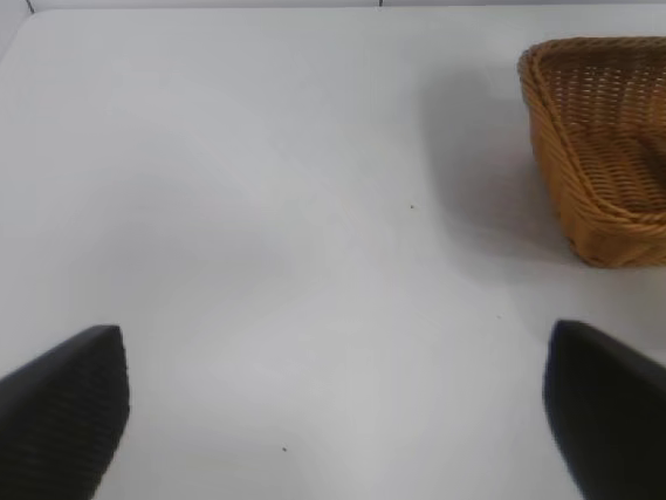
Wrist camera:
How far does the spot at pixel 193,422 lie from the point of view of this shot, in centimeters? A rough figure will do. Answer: 37 cm
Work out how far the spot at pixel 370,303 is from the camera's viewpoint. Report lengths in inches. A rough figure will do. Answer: 17 in
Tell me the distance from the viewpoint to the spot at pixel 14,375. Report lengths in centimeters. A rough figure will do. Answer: 10 cm
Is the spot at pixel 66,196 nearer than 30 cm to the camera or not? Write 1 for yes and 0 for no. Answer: 0
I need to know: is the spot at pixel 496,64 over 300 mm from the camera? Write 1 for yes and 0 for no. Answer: 1
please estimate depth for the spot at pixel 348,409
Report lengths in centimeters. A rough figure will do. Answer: 37 cm
